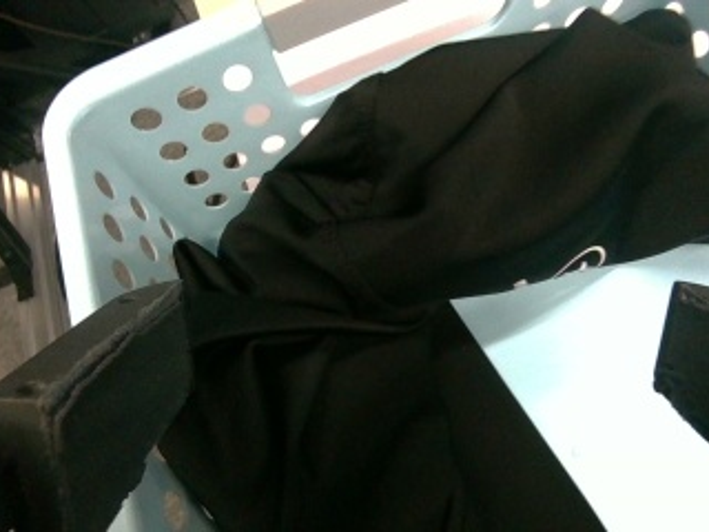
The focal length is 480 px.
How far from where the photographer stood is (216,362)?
0.139 m

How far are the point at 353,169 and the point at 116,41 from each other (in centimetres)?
116.9

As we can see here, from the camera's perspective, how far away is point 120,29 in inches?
42.49

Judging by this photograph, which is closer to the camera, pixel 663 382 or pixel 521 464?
pixel 663 382

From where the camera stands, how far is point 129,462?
2.77 inches

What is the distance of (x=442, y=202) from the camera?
134 mm

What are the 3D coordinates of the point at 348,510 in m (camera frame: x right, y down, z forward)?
(-0.001, 0.072, 0.141)

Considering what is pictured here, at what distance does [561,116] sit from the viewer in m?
0.141

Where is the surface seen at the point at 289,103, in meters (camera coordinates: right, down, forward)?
(-0.022, -0.054, 0.162)

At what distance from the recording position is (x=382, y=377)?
150 millimetres

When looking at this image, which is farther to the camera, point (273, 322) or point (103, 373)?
point (273, 322)

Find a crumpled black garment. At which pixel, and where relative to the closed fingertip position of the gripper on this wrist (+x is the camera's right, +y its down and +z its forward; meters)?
(486, 189), offset (0.022, -0.029, 0.023)

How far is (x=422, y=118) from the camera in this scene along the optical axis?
5.86 inches

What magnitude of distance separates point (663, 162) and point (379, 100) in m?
0.089

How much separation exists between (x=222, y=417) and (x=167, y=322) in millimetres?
65

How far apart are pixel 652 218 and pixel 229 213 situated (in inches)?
6.01

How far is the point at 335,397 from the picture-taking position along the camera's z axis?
14.6 centimetres

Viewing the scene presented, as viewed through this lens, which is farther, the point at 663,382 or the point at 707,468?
the point at 707,468
